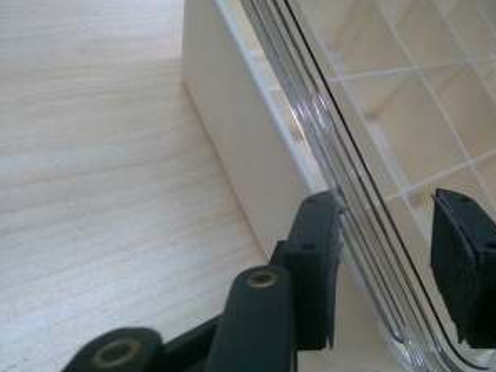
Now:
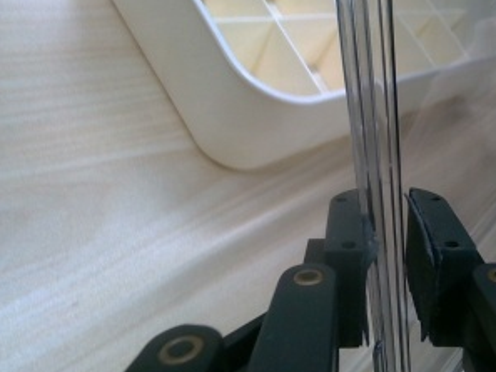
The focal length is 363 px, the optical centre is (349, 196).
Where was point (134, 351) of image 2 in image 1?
out of view
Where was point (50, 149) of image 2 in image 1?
hidden
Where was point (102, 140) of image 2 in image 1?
hidden
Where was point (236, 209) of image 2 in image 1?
out of view
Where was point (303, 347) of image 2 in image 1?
on the gripper
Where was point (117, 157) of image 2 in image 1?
hidden
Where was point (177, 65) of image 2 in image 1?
hidden
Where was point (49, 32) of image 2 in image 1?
[154, 209]
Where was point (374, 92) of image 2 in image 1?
moved
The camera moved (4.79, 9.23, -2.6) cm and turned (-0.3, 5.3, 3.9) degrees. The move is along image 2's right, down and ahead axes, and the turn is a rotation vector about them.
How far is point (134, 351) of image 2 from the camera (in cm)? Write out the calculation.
Match in image 1: out of view, so can't triangulate
Estimated depth ≈ 14.6 cm
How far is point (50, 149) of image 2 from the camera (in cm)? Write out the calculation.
Match in image 1: hidden, so can't triangulate
Estimated depth ≈ 15.8 cm
